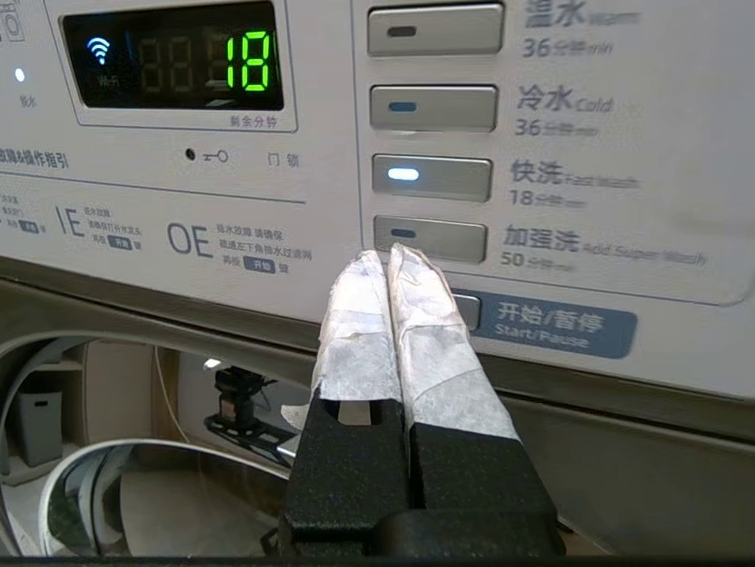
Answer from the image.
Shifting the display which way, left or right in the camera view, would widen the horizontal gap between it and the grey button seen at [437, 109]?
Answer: left
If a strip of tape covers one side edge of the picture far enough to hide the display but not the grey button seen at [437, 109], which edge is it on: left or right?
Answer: left
